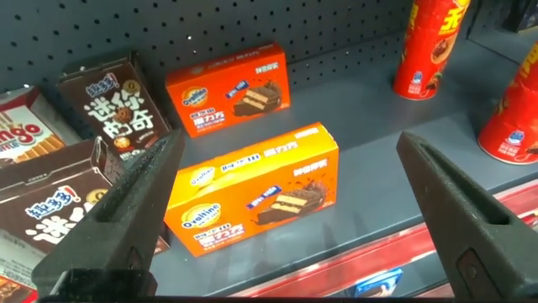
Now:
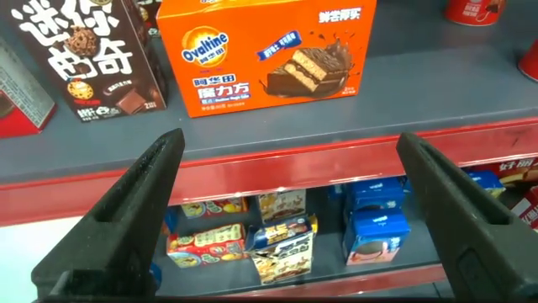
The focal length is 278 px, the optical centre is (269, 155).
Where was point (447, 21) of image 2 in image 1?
[396, 95]
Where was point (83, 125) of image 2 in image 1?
hidden
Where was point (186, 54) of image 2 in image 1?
[185, 224]
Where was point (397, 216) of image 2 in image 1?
hidden
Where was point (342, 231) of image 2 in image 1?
hidden
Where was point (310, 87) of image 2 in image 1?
[295, 211]
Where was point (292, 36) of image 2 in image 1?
[274, 188]
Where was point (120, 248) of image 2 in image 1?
on the gripper
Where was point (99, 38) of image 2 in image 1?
hidden
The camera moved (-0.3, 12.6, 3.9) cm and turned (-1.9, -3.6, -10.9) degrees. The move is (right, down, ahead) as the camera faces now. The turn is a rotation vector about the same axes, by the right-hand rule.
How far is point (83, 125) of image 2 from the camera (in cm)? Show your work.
Match in image 1: hidden, so can't triangulate
Depth by eye ≈ 29.0 cm
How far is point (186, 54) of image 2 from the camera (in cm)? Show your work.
Match in image 1: (185, 224)
Lens distortion: small
Without the rotation = (185, 224) rotated by (1.9, 3.6, 10.9) degrees = (194, 198)
Parallax in y = 198 - 54 = 144 px
Pixels from centre = 198 - 155 = 43 px
Depth = (focal length * move down - pixels from centre * move ahead) / parallax = (278 * 12.6 - 43 * 3.9) / 144 = (3502.8 - 167.7) / 144 = 3335.1 / 144 = 23.2 cm
